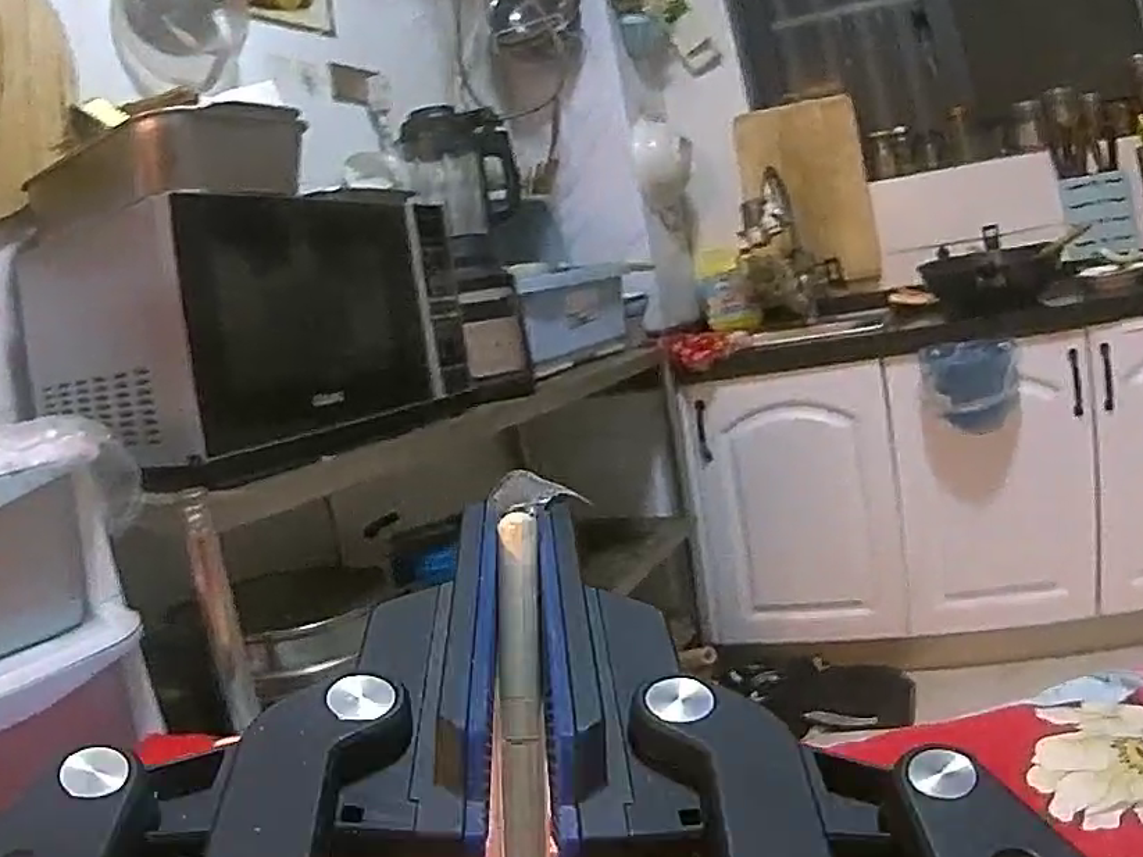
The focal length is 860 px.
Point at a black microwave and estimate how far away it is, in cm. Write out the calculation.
Position in the image: (240, 332)
Edge pixels: (216, 194), (249, 476)
Size in the image = √((249 − 216)² + (476 − 194)²) = 284 px
Real size ≈ 27.9 cm
Depth = focal length × real size ÷ size in the image = 860 × 27.9 ÷ 284 = 84.5 cm
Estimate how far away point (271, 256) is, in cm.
86.1
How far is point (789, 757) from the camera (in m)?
0.070
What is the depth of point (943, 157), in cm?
194.8
